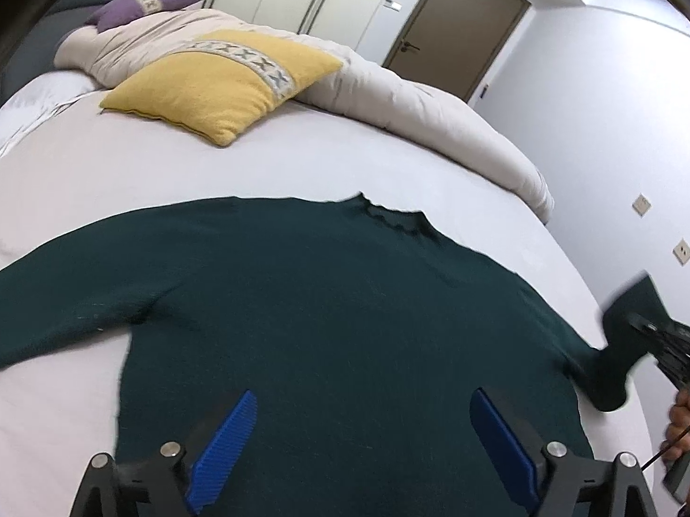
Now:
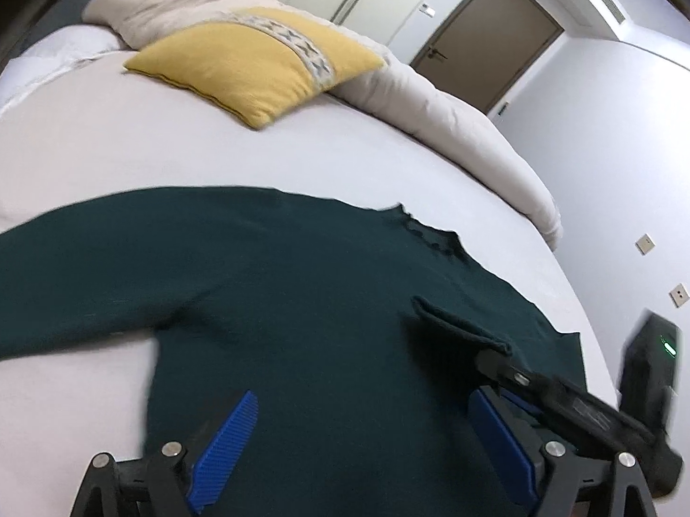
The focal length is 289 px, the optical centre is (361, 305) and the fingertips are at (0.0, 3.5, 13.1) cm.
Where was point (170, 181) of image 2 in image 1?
[142, 204]
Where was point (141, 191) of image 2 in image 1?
[116, 216]
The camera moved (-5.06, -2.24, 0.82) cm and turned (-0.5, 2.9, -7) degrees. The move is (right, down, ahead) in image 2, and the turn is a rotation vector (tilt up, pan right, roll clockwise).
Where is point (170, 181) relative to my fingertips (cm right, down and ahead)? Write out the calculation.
Same point in image 1: (142, 204)
Lens distortion: too large to triangulate
Estimated depth ≈ 21.2 cm
Right of the camera ≈ -18.2 cm
Down from the camera ≈ -11.9 cm
From the fingertips = (right, down, depth) − fingertips = (-18.2, -11.9, 21.2) − (0.0, 3.5, 13.1) = (-18.2, -15.4, 8.1) cm
Between the fingers? no
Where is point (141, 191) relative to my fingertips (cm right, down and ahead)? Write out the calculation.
Same point in image 1: (116, 216)
Lens distortion: too large to triangulate
Estimated depth ≈ 18.4 cm
Right of the camera ≈ -19.3 cm
Down from the camera ≈ -10.0 cm
From the fingertips = (right, down, depth) − fingertips = (-19.3, -10.0, 18.4) − (0.0, 3.5, 13.1) = (-19.3, -13.5, 5.3) cm
Between the fingers? no
